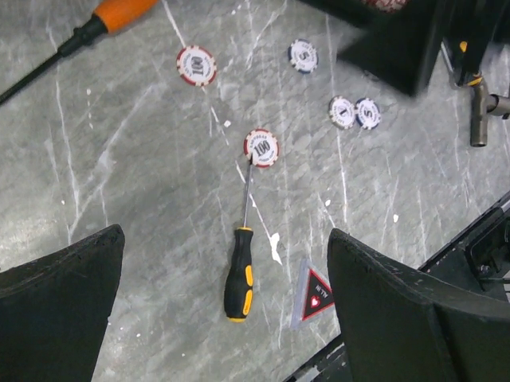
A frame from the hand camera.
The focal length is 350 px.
- Along the gripper's pointing direction, how far is the fingertip plane from the screwdriver located at <104, 24>? Measure in centimetres. Answer in JSON.
- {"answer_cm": 20.6}
- Sighting down the gripper, is the screwdriver located at <104, 24> within 5 cm of that line? Answer in JSON.
- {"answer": false}
